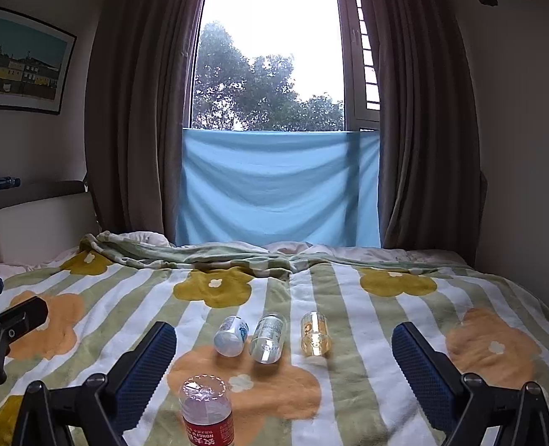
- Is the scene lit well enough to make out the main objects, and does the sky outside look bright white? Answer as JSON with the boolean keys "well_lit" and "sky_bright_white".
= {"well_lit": true, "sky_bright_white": true}
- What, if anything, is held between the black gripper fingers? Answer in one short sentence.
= The gripper isn't holding anything.
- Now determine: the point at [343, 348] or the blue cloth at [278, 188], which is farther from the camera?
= blue cloth at [278, 188]
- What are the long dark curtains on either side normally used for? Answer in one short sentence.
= They are normally used to cover a window to block light and give privacy.
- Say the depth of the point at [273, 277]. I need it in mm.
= 764
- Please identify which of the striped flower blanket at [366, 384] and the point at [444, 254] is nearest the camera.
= striped flower blanket at [366, 384]
